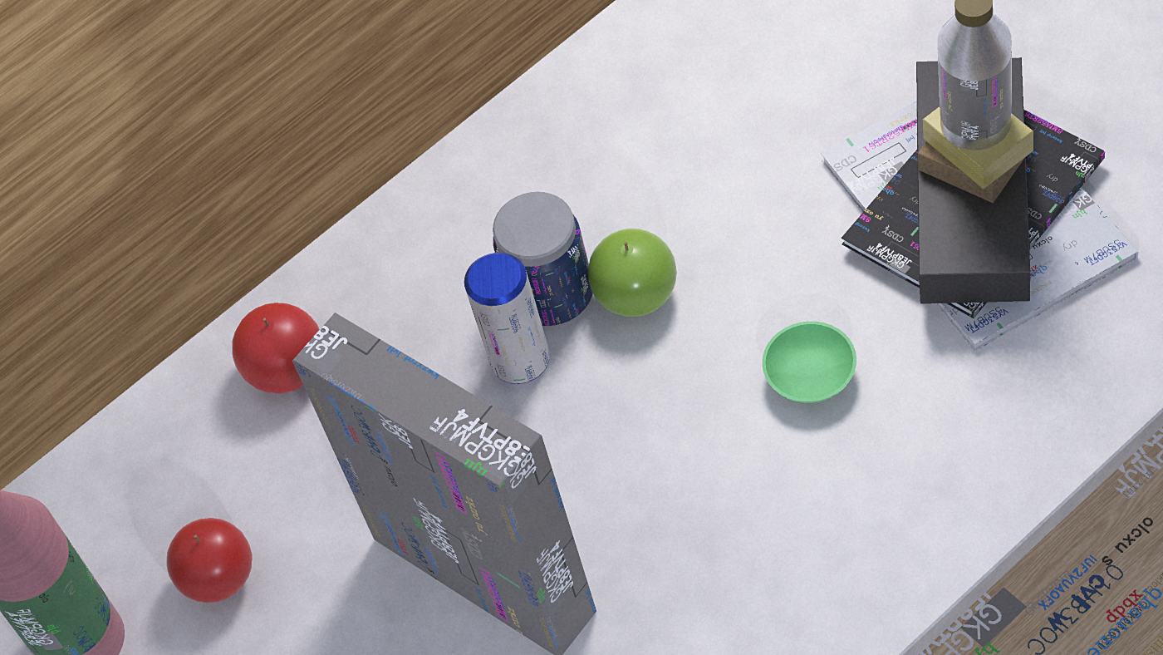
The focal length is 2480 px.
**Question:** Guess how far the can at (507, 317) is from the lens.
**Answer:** Approx. 2.08 m.

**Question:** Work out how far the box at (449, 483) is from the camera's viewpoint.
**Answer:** Approx. 1.85 m.

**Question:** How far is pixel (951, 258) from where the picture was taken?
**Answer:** Approx. 2.09 m.

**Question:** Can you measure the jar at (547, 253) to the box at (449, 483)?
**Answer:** Approx. 0.32 m.

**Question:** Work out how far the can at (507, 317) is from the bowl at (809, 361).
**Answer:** Approx. 0.27 m.

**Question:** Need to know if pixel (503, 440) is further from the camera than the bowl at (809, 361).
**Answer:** No.

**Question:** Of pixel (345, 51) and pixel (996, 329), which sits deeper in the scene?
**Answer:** Pixel (345, 51).

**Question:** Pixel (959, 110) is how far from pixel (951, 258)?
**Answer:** Approx. 0.13 m.

